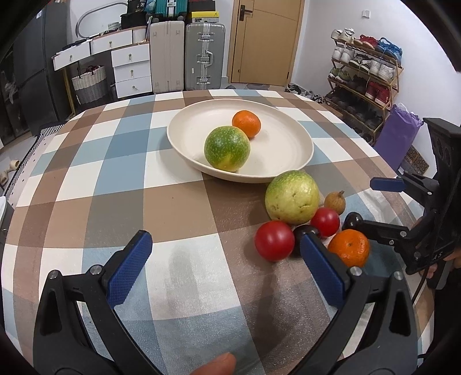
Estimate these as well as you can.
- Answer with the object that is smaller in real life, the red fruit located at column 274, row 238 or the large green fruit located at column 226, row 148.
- The red fruit
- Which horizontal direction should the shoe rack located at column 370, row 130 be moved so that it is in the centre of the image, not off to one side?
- Left
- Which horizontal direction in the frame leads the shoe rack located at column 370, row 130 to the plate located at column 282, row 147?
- Left
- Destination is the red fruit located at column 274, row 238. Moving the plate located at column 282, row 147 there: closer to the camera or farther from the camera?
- Closer
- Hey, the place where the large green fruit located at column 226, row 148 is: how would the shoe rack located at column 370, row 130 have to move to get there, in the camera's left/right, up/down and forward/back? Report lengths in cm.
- 118.4 centimetres to the left, 37.7 centimetres down, 88.1 centimetres back
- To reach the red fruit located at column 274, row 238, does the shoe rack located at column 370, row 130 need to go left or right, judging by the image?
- Left
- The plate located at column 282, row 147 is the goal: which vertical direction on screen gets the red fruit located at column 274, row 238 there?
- Up
